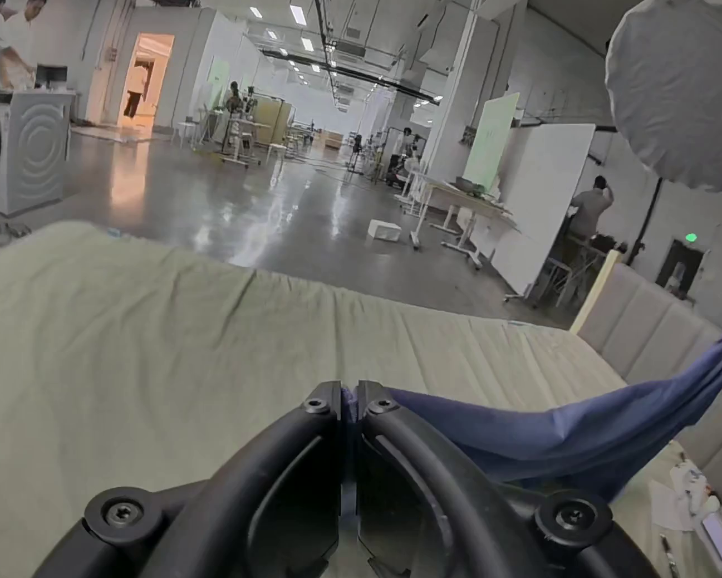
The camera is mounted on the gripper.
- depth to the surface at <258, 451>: 0.07 metres
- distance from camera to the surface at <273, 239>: 2.45 metres
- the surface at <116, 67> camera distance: 4.21 metres
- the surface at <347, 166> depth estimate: 6.72 metres
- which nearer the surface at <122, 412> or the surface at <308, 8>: the surface at <122, 412>
